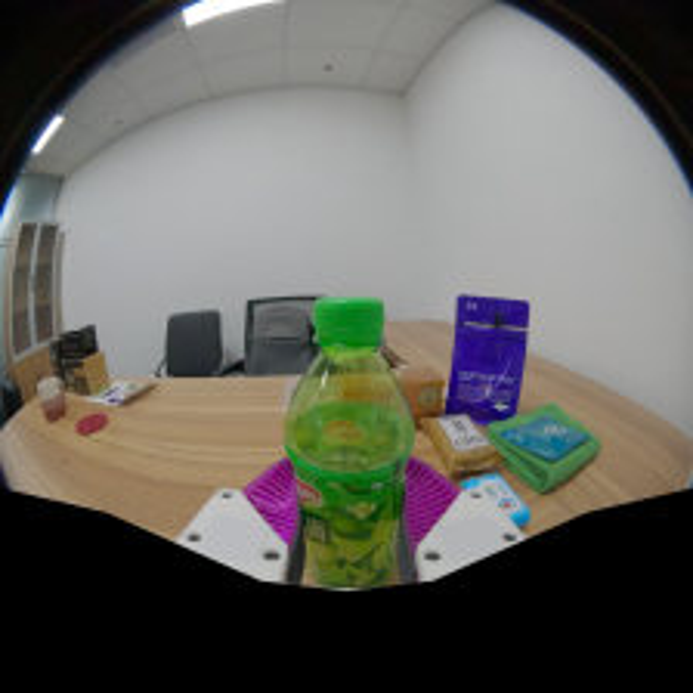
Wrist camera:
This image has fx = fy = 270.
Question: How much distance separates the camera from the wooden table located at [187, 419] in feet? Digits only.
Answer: 1.3

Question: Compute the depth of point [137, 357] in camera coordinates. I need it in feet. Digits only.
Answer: 4.9

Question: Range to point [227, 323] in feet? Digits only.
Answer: 5.1

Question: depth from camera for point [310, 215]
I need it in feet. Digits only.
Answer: 4.8

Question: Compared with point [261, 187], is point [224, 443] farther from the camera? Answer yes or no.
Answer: No.

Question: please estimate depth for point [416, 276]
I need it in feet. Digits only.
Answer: 5.3

